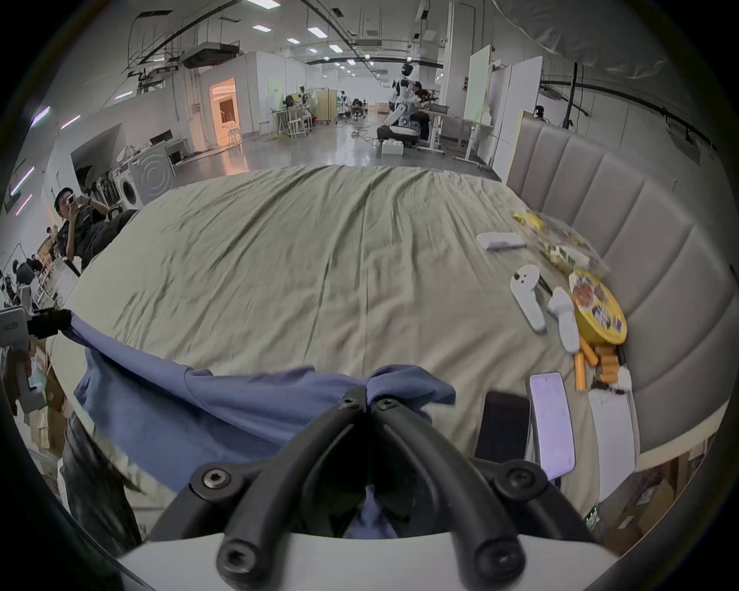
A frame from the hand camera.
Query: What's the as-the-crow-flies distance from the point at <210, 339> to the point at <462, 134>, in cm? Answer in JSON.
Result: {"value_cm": 543.6}
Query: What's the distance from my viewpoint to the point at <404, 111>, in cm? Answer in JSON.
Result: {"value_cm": 274.3}
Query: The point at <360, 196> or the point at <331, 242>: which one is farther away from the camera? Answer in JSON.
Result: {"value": "point at <360, 196>"}
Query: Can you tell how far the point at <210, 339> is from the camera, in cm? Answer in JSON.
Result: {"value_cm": 28.2}
